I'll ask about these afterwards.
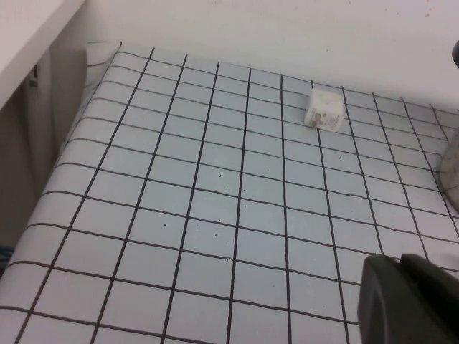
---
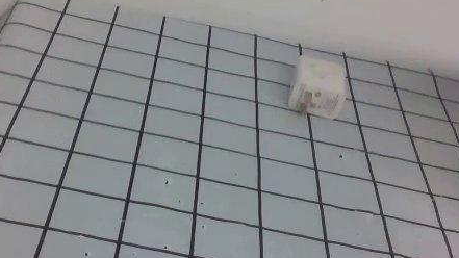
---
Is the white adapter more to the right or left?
Right.
